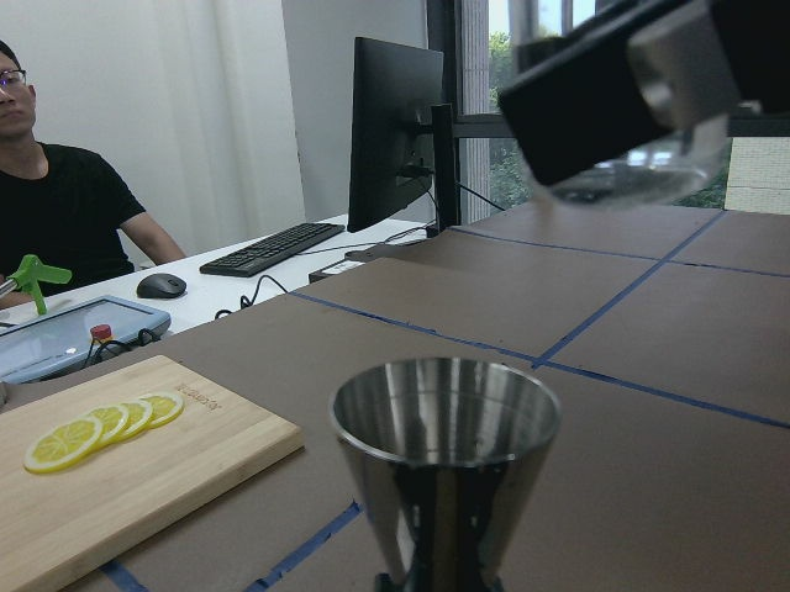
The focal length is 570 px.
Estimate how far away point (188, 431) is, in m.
0.465
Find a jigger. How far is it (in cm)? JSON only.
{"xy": [446, 437], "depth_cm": 15.3}
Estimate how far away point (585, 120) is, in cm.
10.2
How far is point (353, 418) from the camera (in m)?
0.137
